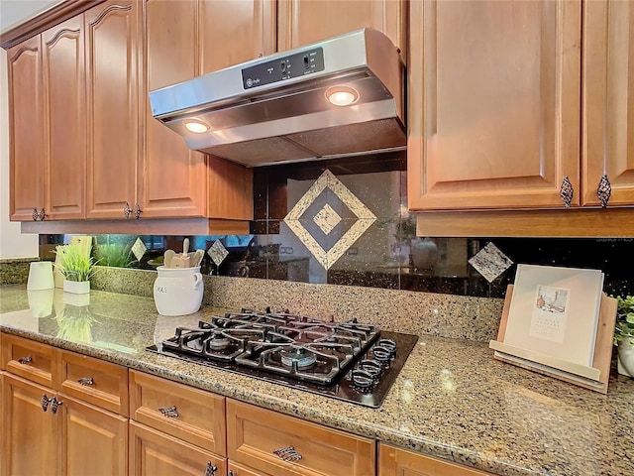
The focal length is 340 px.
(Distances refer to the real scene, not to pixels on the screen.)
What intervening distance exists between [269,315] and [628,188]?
1.20 metres

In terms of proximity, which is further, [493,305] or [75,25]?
[75,25]

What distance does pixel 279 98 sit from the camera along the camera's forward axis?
105 cm

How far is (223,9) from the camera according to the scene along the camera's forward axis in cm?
131

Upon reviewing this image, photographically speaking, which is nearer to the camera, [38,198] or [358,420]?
[358,420]

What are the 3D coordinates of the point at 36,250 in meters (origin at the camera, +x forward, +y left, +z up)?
(2.52, 2.06, -0.09)

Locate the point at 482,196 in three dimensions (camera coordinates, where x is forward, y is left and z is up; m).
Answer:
(0.93, -0.45, 0.11)

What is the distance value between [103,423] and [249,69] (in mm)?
1248

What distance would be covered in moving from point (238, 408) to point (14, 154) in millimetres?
2202

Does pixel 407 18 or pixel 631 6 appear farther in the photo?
pixel 407 18

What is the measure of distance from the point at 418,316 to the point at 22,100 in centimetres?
248

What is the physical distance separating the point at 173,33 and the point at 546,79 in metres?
1.37

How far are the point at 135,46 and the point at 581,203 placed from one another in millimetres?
1811

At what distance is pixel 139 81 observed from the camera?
61.4 inches

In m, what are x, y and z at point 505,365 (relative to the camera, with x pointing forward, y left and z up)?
(1.01, -0.55, -0.37)

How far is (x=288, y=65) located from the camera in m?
0.95

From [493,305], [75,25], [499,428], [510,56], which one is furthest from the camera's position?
[75,25]

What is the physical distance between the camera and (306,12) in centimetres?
117

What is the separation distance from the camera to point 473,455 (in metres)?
0.63

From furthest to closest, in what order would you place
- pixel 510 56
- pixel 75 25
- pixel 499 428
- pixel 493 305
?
pixel 75 25 > pixel 493 305 > pixel 510 56 > pixel 499 428

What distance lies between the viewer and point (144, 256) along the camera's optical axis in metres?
2.05

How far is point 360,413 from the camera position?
0.75 metres

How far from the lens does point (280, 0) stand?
1.21 m
